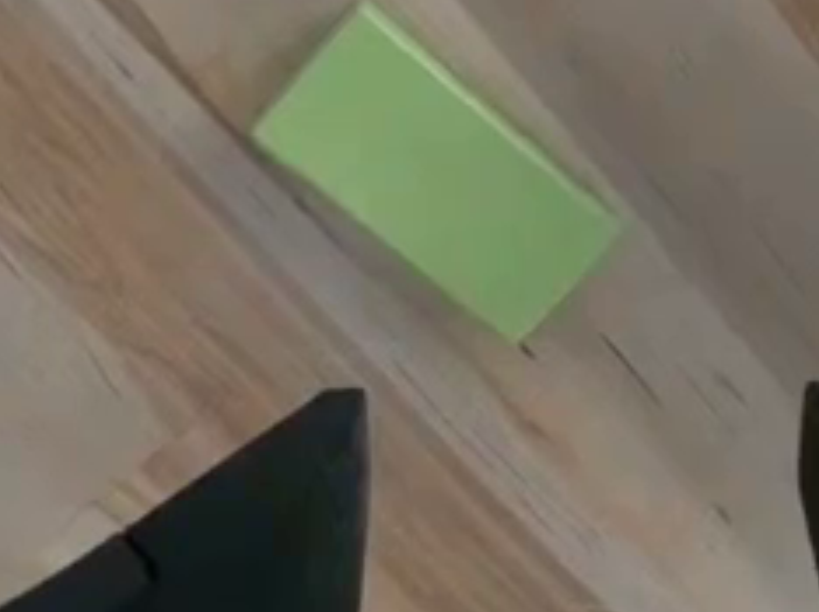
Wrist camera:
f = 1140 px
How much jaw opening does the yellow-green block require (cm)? about 3.0 cm
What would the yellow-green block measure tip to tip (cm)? about 6.1 cm
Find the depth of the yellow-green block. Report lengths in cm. about 19.6 cm
